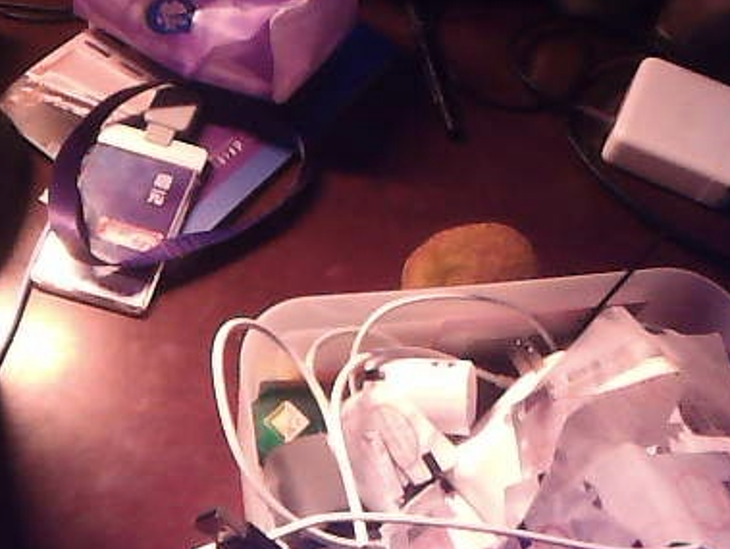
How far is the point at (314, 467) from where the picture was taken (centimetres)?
33.8 centimetres.
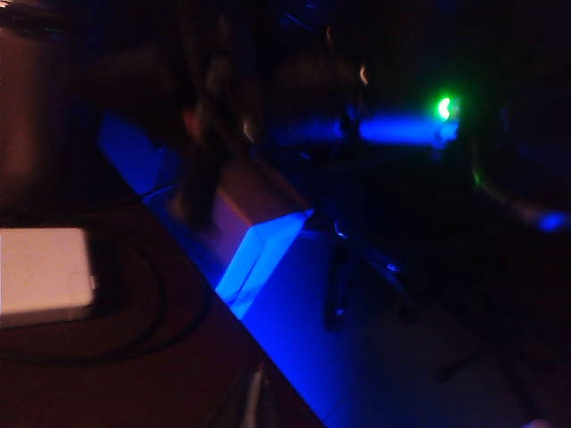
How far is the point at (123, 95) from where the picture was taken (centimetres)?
23.3 centimetres.
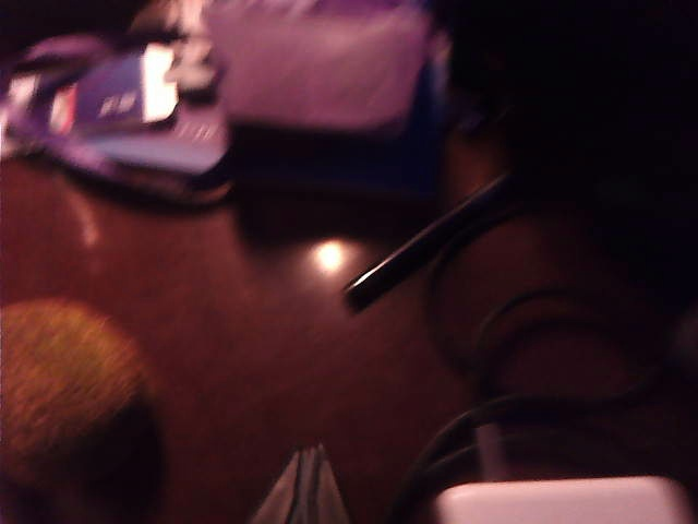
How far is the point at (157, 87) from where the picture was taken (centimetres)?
29.4 centimetres.
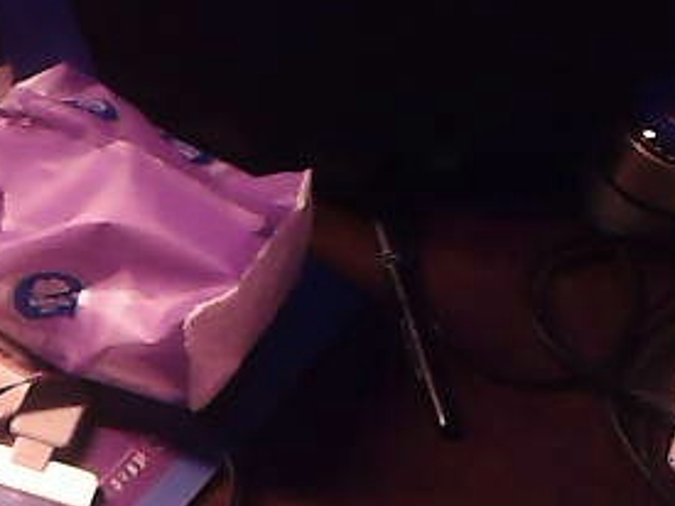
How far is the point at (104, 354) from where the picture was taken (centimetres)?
42.1 centimetres.
